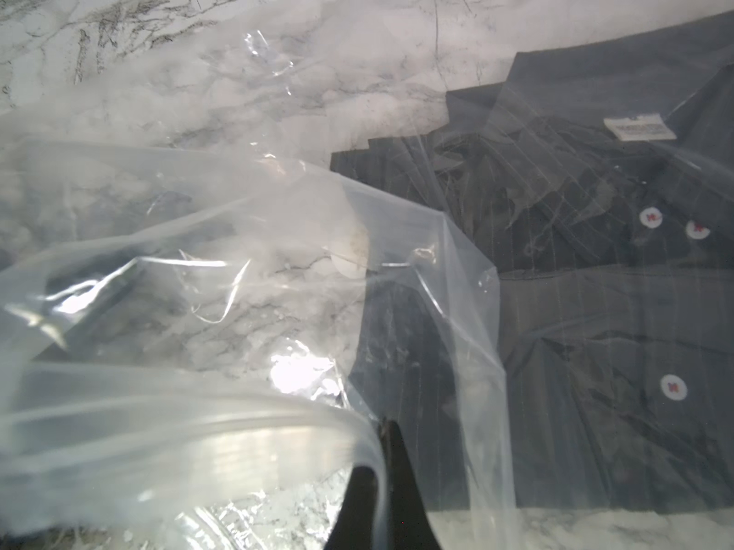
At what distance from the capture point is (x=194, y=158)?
0.953 ft

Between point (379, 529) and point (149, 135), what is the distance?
14.44 inches

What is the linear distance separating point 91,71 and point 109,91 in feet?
0.14

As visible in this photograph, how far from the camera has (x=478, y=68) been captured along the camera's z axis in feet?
0.83

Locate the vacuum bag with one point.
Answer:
(191, 294)

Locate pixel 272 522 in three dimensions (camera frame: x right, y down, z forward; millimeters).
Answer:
(-65, 161, 222)

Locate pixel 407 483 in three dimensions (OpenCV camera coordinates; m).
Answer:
(0.009, 0.044, 0.070)

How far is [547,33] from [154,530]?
1.569ft

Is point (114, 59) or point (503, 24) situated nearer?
point (503, 24)

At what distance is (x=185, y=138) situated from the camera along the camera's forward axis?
29.8cm

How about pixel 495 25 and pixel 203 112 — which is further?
pixel 203 112

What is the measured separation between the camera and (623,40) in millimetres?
234

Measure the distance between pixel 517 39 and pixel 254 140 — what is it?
0.801 feet

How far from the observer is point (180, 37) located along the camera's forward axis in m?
0.33

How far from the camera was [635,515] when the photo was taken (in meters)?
0.17

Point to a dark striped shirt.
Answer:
(620,309)

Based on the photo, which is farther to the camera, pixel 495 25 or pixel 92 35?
pixel 92 35

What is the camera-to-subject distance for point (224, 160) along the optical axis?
0.930 ft

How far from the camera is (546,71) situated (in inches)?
9.52
